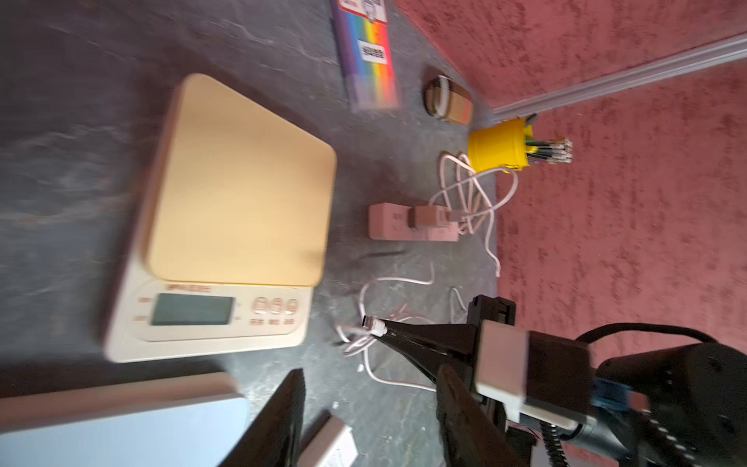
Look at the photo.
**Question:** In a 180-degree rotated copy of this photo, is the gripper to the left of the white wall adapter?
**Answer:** yes

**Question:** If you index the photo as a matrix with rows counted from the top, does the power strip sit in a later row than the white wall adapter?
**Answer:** no

